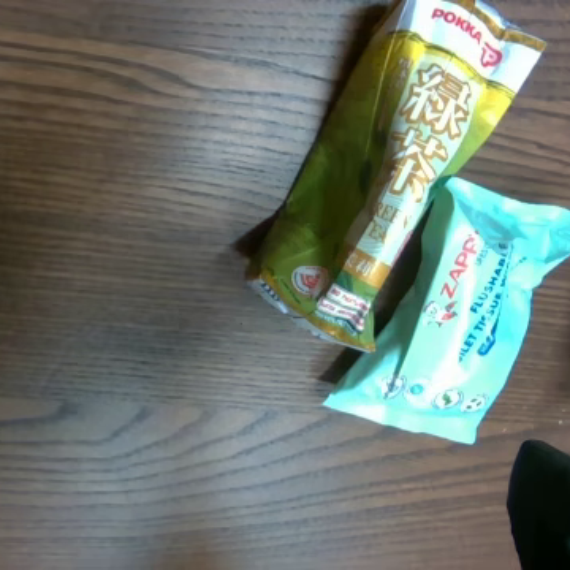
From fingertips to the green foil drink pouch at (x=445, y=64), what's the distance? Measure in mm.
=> I'd put it at 152 mm.
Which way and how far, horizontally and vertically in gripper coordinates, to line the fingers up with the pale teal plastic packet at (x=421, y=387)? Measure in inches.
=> Go 3.4 in right and 2.8 in down.
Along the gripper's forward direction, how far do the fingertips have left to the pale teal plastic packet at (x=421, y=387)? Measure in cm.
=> About 11.8 cm along the axis.
